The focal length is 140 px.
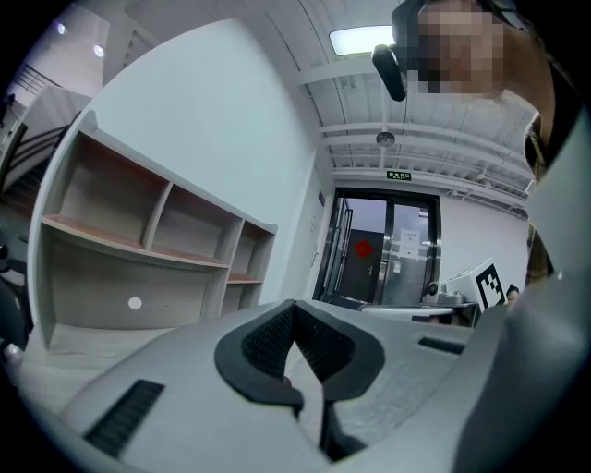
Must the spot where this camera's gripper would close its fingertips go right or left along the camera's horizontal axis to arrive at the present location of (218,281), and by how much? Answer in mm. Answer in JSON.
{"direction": "left", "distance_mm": 337}

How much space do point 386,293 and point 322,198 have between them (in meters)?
1.886

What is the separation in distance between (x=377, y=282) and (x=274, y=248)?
1961 millimetres

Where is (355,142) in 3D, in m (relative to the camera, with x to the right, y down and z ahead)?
(0.841, -1.259, 1.583)

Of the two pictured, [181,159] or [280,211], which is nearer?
[181,159]

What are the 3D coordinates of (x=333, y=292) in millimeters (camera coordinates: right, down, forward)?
(772, 1102, 2515)

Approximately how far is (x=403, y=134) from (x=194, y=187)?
227.3cm

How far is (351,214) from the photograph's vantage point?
2677 mm

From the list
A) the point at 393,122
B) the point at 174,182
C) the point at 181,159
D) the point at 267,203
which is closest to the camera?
the point at 174,182

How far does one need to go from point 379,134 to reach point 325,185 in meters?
1.079

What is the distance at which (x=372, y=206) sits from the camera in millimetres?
2485

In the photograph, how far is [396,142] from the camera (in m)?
1.332

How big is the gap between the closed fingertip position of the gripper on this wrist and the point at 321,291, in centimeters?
252.4

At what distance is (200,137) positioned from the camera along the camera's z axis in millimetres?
457

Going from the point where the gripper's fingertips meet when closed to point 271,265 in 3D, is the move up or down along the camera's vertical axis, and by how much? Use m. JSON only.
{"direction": "down", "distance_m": 0.188}

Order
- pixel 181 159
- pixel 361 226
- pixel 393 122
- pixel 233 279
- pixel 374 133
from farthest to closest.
pixel 361 226 > pixel 374 133 > pixel 393 122 > pixel 233 279 > pixel 181 159

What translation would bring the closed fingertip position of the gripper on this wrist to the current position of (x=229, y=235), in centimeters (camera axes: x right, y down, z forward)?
(-29.7, -5.5, 48.0)

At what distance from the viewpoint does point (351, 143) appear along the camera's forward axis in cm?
161.4

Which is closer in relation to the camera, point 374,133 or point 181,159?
point 181,159

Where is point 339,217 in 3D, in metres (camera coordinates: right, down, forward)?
(0.888, -0.351, 2.620)

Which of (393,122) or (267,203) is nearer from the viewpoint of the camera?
(267,203)

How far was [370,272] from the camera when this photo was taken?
7.489 feet

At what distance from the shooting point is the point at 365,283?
229.2 centimetres

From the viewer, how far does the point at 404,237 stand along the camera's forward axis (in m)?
2.025

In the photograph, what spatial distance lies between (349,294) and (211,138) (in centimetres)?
282.2

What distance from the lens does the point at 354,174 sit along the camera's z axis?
213.0 cm

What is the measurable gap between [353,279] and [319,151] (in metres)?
2.216
